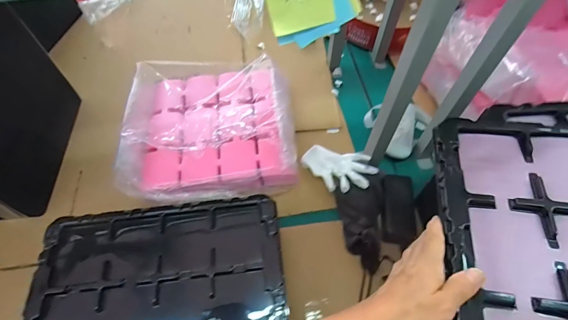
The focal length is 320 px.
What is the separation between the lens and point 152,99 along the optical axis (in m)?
0.70

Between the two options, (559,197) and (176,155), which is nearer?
(559,197)

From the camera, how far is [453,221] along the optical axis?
0.34 metres

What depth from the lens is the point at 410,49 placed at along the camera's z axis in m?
0.43

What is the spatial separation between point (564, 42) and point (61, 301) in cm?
93.1

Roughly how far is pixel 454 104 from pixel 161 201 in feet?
1.85

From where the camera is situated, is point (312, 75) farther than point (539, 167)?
Yes

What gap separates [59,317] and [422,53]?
2.112 feet

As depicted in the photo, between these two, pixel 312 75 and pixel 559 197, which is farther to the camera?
pixel 312 75

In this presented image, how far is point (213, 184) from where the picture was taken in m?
0.62

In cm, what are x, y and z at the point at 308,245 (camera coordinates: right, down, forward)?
(4.9, 17.3, 63.8)

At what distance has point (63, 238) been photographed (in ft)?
1.65

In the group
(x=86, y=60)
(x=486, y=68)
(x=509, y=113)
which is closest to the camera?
(x=509, y=113)

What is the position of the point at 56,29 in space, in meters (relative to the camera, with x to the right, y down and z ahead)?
(-0.568, -0.324, 0.787)

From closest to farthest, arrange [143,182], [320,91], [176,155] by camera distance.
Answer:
[143,182]
[176,155]
[320,91]

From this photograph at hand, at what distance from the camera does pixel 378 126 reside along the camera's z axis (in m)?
0.57

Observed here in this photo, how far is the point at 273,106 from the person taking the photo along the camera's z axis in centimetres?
64.4

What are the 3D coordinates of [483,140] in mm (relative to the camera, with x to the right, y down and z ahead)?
(254, -25, 401)

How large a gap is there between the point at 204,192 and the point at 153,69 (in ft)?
0.98

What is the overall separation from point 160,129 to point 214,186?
17.6cm

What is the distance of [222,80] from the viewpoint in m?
0.76

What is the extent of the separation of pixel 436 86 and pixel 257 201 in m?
0.50

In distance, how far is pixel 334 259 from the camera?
63.8cm
